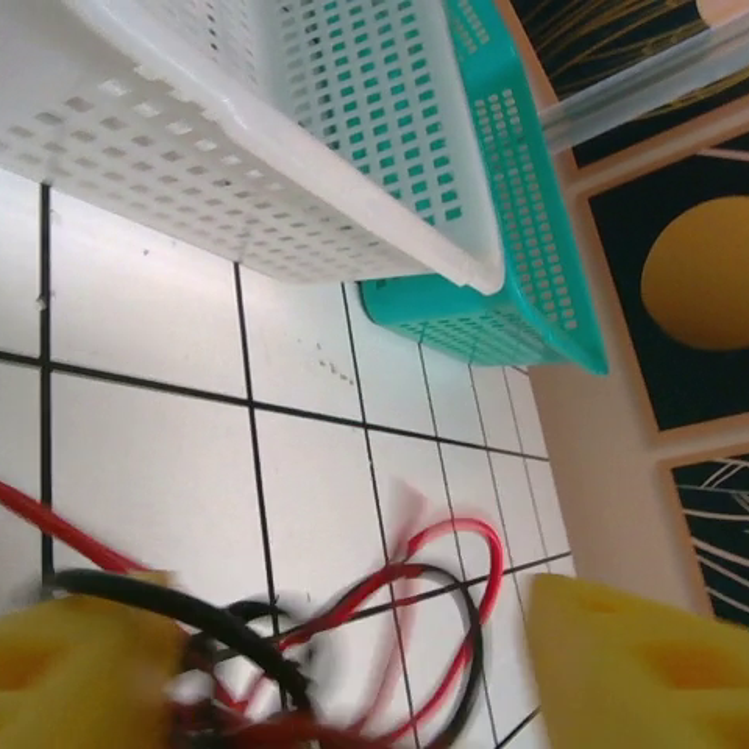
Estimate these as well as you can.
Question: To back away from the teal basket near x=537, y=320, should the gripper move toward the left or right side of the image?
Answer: left

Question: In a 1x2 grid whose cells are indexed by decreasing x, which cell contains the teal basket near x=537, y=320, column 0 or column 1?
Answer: column 0

